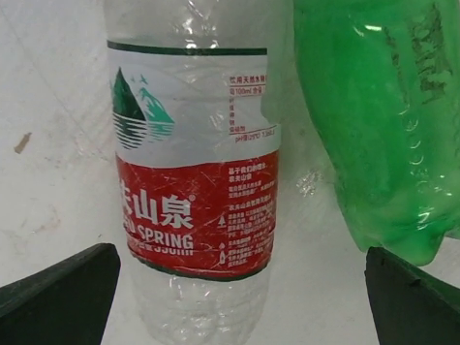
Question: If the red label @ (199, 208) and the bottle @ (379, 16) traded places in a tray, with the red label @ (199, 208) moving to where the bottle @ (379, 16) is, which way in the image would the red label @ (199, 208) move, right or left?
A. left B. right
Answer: B

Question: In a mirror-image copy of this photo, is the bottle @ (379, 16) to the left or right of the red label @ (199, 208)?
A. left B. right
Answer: A

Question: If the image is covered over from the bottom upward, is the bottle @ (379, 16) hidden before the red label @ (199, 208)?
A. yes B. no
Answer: B

